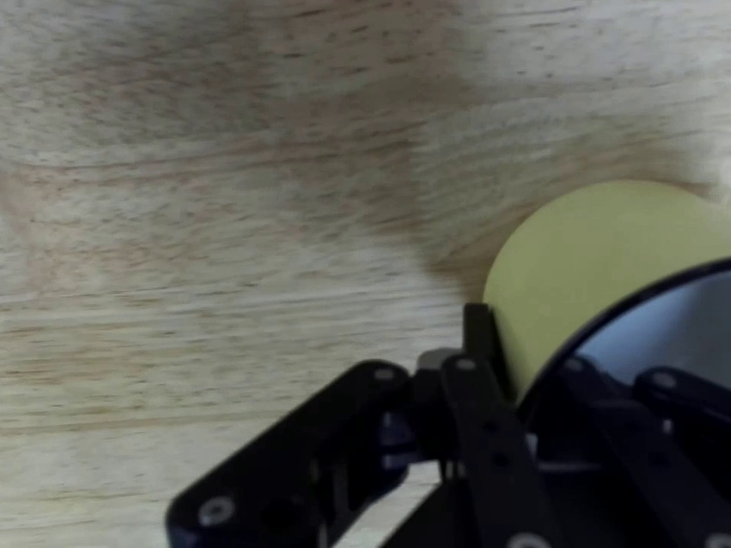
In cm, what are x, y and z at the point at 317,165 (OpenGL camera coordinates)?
(-1.5, 3.5, -18.2)

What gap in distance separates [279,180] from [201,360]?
0.08 metres

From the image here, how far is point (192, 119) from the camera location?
0.18 meters

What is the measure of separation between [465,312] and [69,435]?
173 millimetres

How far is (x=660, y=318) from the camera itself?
0.18 meters

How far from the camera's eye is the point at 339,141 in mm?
178

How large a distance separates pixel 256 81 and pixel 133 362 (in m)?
0.12

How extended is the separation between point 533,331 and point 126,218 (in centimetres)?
14.0

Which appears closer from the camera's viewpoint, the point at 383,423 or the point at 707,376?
the point at 383,423

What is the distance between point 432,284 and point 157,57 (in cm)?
11.3

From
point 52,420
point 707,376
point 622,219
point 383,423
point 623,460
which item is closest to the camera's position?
point 623,460

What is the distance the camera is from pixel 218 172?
18.5 centimetres

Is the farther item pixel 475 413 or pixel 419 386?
pixel 419 386

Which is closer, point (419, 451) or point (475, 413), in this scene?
point (475, 413)

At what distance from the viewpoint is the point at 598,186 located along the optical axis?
17.3cm

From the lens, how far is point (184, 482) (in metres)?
0.24

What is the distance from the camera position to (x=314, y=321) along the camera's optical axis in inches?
8.01

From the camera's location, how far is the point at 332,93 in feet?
0.57

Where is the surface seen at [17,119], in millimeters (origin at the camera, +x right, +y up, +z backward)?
(-110, 49, -183)

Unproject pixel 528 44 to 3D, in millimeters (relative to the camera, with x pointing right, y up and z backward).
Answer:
(48, 68, -163)

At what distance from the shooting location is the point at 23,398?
0.740 ft

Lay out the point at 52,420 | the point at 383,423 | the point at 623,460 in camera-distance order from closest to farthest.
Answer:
the point at 623,460
the point at 383,423
the point at 52,420

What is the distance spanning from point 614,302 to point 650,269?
11 mm
